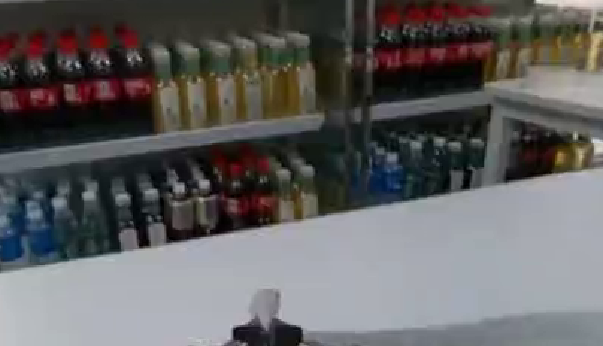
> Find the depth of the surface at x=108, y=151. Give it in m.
1.118m
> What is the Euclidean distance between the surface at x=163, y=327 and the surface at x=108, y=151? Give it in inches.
33.5in
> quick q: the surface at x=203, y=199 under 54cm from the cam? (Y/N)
N
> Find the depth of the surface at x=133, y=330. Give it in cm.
35.6cm
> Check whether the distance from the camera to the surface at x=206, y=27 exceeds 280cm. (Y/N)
N
